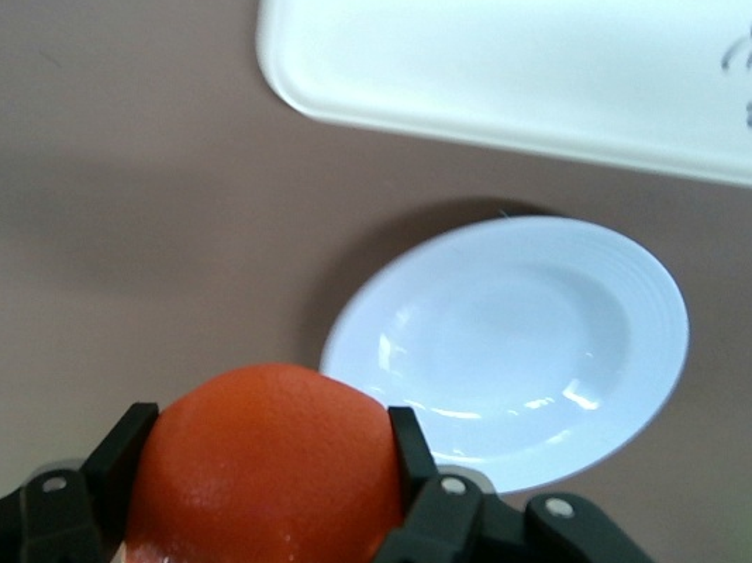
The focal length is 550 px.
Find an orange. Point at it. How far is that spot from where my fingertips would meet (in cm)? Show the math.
Where the fingertips would meet: pixel (271, 447), depth ≈ 16.4 cm
Orange: pixel (268, 475), depth ≈ 11.0 cm
Ahead = object depth - fingertip depth = 11.0 - 16.4 = -5.4 cm
Right of the fingertips ≈ 0.3 cm
Down from the fingertips ≈ -1.5 cm
Straight-line distance = √(ahead² + right² + down²) = √((-5.4)² + 0.3² + (-1.5)²) = 5.6 cm
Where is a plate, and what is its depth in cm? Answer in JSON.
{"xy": [531, 334], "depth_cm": 34.4}
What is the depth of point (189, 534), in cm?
10.7
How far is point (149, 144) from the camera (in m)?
0.292
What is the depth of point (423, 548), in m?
0.088
